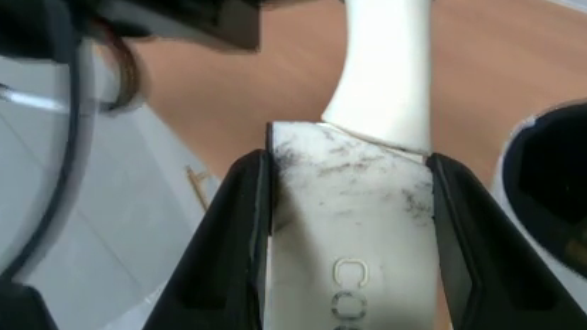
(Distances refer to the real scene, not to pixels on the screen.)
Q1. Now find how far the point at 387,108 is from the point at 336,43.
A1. approximately 64.0 centimeters

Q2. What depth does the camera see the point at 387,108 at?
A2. approximately 12.6 centimeters

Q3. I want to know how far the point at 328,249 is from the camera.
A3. approximately 11.9 centimeters

